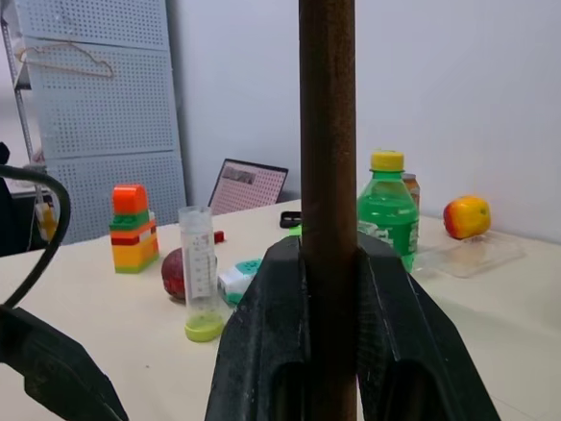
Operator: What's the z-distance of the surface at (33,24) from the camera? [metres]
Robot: 1.120 metres
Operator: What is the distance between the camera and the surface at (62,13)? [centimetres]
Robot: 115.7 centimetres
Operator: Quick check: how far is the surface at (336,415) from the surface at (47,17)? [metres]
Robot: 1.417 metres
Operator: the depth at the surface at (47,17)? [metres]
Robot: 1.137 metres
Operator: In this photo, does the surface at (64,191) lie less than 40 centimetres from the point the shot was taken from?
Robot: yes
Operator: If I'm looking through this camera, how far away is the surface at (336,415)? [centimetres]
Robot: 8.3 centimetres
